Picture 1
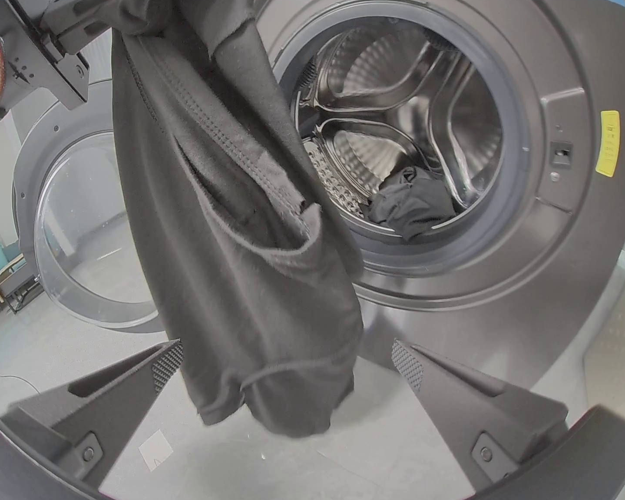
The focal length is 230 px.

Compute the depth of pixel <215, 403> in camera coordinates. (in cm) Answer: 21.1 cm
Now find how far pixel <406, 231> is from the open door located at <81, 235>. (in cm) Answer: 50.8 cm
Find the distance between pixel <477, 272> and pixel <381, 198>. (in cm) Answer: 22.7 cm
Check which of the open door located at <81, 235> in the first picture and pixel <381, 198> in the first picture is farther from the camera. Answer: Pixel <381, 198> in the first picture
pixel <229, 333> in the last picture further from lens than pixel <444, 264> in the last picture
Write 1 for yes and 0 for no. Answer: 0
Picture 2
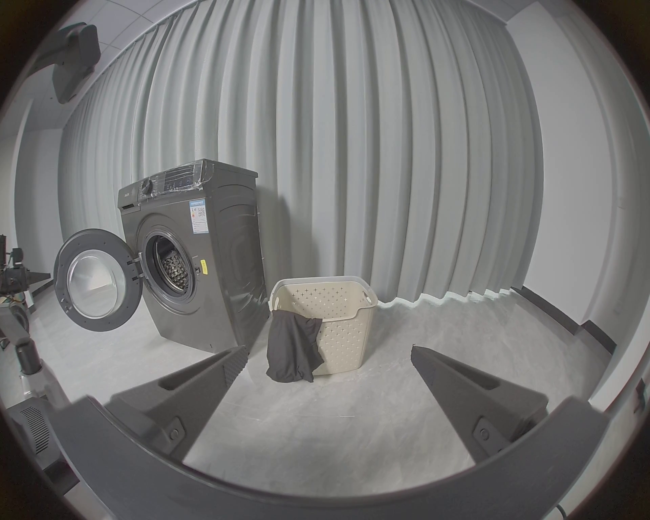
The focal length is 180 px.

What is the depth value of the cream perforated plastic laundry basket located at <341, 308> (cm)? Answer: 83.2 cm
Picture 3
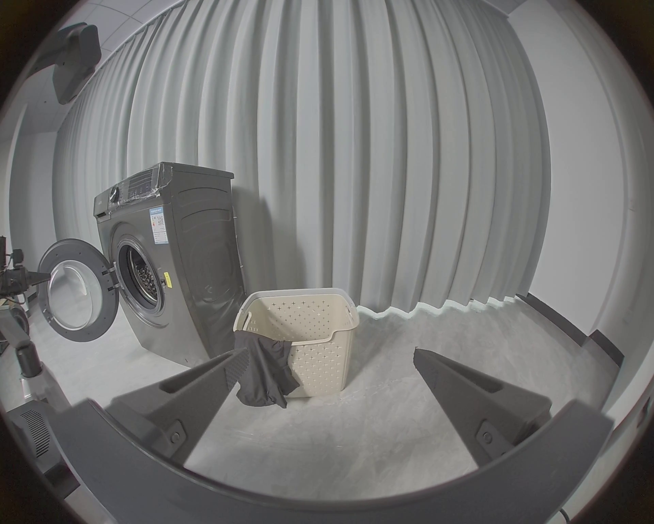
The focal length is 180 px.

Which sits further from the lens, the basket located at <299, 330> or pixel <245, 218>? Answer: Pixel <245, 218>
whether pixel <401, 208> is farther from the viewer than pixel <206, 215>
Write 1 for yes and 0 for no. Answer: 1
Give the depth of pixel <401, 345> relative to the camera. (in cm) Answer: 82.6 cm
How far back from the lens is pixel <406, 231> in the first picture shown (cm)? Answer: 32.9 cm
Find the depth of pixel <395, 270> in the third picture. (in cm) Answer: 101.3 cm
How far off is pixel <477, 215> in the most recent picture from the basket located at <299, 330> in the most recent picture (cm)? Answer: 117.6 cm
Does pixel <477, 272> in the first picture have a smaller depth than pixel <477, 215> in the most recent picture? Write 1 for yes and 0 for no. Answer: 1
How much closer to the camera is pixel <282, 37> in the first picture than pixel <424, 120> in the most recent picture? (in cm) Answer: 50.0 cm
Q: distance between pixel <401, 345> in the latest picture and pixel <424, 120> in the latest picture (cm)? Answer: 117.9 cm
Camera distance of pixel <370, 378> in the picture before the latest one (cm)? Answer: 63.8 cm
